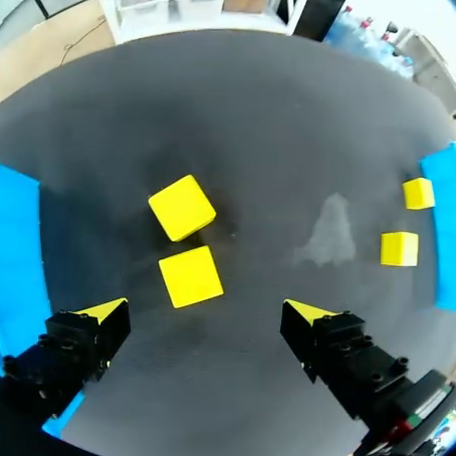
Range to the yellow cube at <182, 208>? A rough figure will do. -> roughly 12 cm
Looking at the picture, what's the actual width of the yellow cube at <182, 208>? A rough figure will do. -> roughly 3 cm
